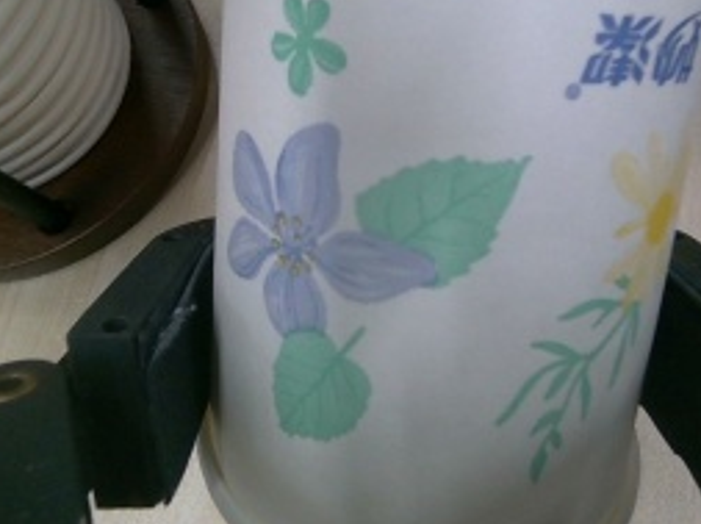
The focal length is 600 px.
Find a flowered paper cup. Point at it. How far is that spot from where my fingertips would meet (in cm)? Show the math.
Where the fingertips would meet: at (409, 259), depth ~ 11.4 cm
Flowered paper cup: at (469, 29), depth ~ 4.5 cm
Ahead = object depth - fingertip depth = 4.5 - 11.4 = -6.9 cm
Right of the fingertips ~ -0.1 cm
Down from the fingertips ~ -2.2 cm
Distance = sqrt(ahead**2 + right**2 + down**2) = sqrt((-6.9)**2 + (-0.1)**2 + (-2.2)**2) = 7.2 cm
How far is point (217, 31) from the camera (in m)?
0.171
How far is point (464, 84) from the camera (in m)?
0.046
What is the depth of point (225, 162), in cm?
6.2
